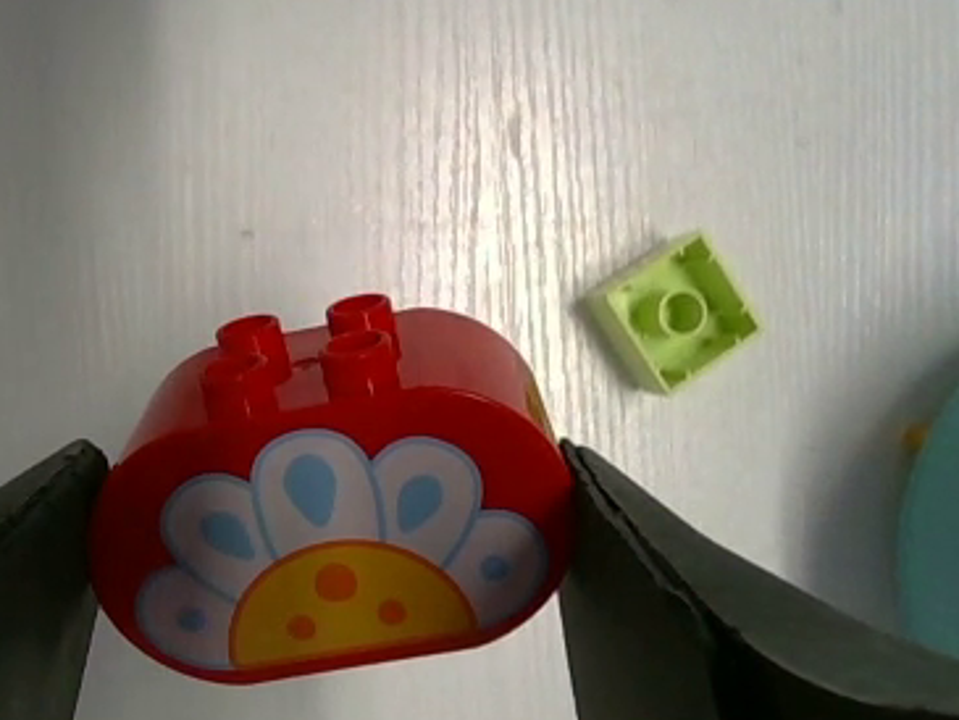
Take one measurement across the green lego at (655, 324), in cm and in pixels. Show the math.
True span ~ 3.5 cm
Edges: (615, 352), (728, 276)
Apparent span = sqrt((728 - 615)**2 + (352 - 276)**2) = 136 px
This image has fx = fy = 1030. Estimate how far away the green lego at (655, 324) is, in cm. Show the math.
Depth = focal length * true span / apparent span = 1030 * 3.5 / 136 = 26.5 cm
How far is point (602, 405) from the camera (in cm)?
28.7
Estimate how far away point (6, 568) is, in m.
0.105
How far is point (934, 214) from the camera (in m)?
0.294
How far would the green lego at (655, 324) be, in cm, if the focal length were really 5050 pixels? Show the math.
Depth = focal length * true span / apparent span = 5050 * 3.5 / 136 = 130.0 cm
